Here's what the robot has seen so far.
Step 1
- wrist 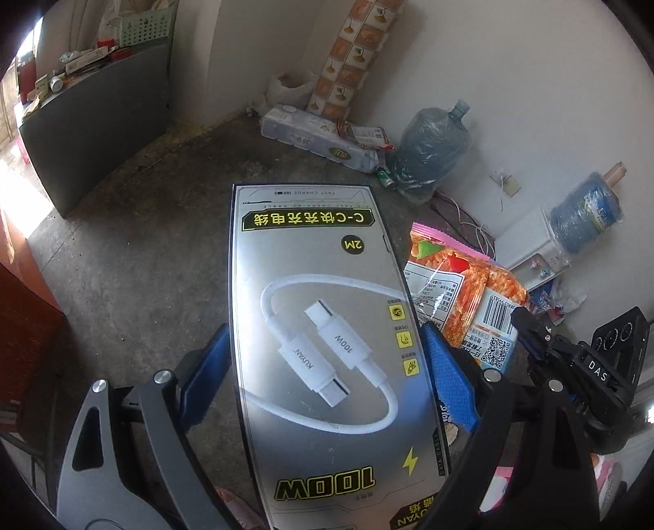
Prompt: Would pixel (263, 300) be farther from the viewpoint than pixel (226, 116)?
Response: no

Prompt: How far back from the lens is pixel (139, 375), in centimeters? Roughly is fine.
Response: 42cm

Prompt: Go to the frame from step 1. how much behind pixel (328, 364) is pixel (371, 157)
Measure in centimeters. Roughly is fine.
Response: 86cm

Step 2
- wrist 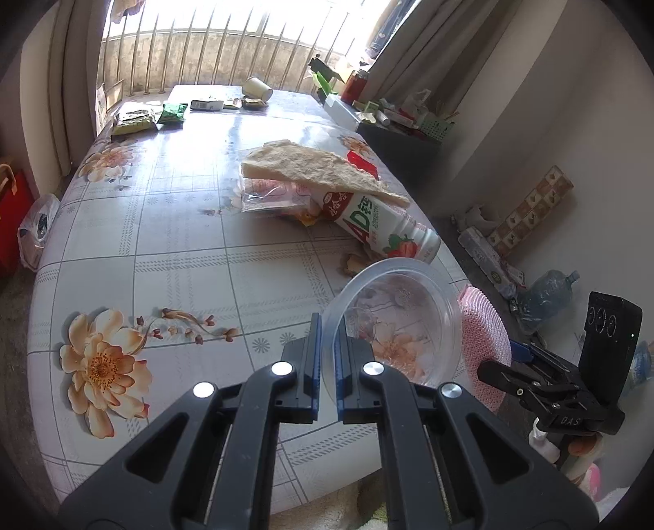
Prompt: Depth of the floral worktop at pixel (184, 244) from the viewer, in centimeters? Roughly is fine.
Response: 23cm

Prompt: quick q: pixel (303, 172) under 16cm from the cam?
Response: no

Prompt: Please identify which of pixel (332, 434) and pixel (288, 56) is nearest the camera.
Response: pixel (332, 434)

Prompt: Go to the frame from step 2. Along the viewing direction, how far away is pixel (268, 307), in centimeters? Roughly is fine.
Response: 22cm

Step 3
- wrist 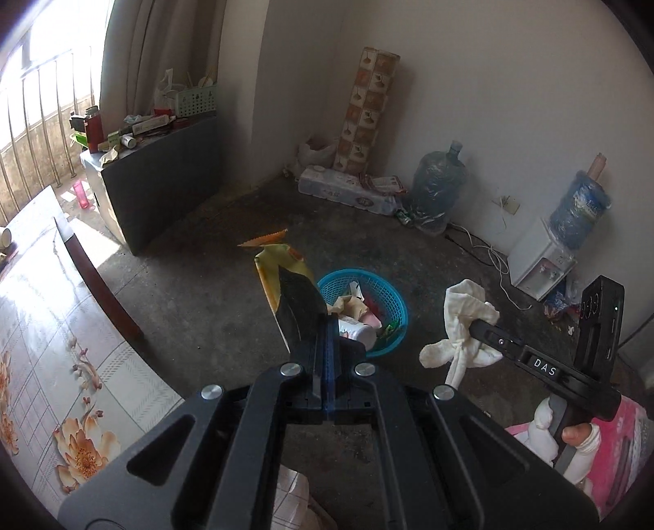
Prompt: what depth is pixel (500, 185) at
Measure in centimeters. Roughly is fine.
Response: 110cm

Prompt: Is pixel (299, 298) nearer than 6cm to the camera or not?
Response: no

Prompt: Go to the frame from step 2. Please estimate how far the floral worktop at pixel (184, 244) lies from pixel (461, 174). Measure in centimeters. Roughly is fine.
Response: 142cm

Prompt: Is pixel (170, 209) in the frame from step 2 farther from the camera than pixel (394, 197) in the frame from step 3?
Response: no

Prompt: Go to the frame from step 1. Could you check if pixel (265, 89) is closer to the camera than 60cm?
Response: no

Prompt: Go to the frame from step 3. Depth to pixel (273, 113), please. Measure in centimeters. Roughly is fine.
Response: 103cm

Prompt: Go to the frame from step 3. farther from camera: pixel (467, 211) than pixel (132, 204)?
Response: yes

